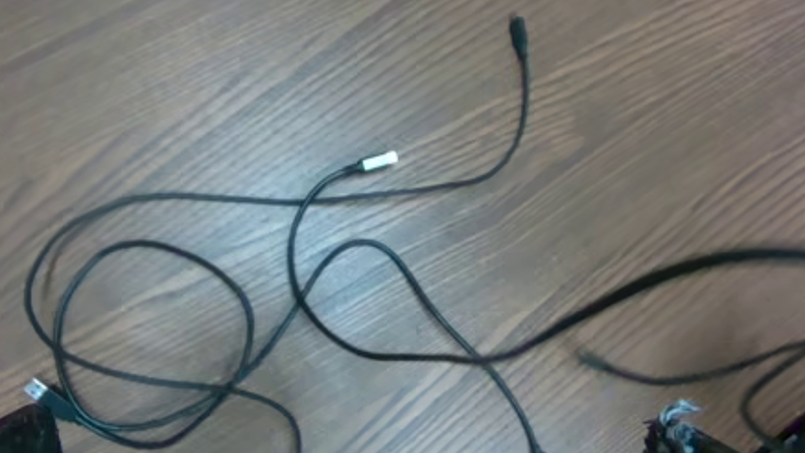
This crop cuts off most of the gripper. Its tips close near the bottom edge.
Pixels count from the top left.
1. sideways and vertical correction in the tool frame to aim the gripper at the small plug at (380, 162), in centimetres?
Right by 1.6 cm, then down by 9.2 cm
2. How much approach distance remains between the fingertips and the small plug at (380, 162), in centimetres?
39.1 cm
